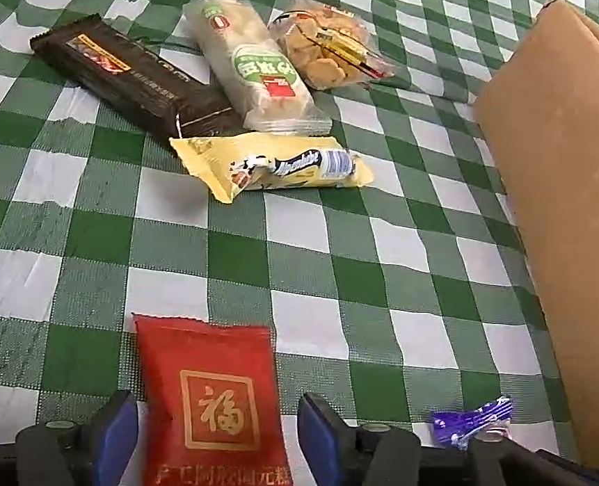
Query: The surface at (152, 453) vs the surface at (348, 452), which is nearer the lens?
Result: The surface at (348, 452)
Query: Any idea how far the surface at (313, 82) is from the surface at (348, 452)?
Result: 0.259 meters
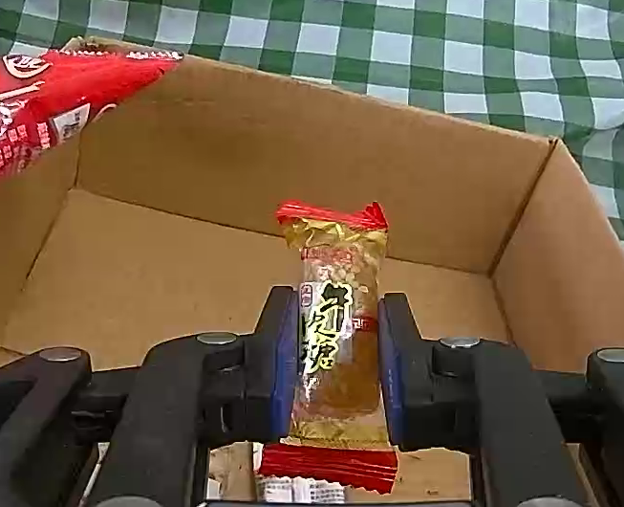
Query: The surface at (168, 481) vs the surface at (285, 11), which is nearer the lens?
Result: The surface at (168, 481)
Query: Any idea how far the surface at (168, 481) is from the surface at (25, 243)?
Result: 0.305 meters
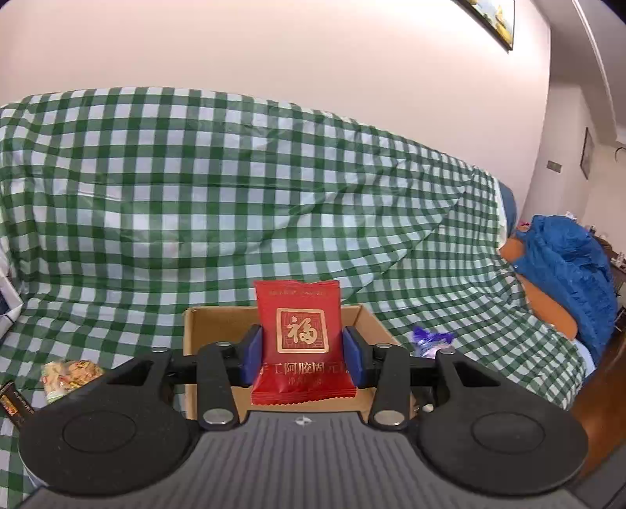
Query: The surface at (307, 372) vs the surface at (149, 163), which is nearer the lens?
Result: The surface at (307, 372)
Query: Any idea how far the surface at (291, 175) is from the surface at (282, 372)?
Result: 0.565 meters
